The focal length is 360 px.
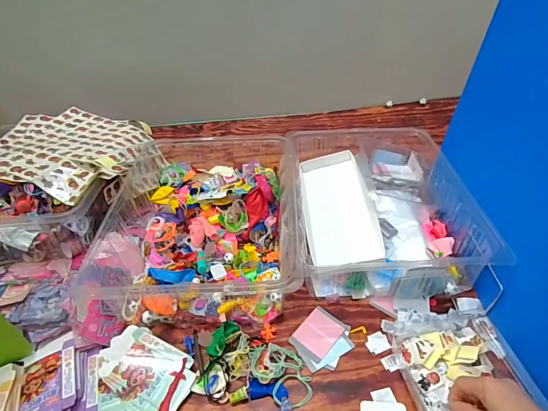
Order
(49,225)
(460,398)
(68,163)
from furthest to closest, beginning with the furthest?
1. (68,163)
2. (49,225)
3. (460,398)

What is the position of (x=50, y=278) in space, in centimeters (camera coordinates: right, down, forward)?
(-43.4, 14.1, 69.4)

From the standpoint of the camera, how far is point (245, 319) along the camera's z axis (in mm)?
638

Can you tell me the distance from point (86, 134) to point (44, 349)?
538mm

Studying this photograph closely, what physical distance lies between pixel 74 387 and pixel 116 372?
0.06 m

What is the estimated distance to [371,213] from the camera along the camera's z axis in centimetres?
73.5

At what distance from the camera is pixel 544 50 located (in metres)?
0.53

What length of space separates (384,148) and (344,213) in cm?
23.5

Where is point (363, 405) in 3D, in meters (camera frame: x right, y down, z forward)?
(0.132, 0.292, 0.523)

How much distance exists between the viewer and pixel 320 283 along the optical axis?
692 mm

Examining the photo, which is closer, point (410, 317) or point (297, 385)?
point (297, 385)

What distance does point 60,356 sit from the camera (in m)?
0.58

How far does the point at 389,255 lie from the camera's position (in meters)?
0.70

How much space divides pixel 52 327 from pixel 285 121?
908 millimetres

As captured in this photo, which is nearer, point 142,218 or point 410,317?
point 410,317

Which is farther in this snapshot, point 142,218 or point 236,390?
point 142,218

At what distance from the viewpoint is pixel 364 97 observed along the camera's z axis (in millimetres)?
1350

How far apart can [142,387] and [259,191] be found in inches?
16.51

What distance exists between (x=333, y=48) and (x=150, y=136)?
709 mm

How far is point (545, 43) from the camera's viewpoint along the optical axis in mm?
526

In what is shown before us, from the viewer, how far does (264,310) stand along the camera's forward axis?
623 mm

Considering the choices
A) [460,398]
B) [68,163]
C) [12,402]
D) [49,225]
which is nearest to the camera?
[460,398]

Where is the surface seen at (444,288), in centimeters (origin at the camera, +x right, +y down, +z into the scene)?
(30.5, 14.8, 64.0)
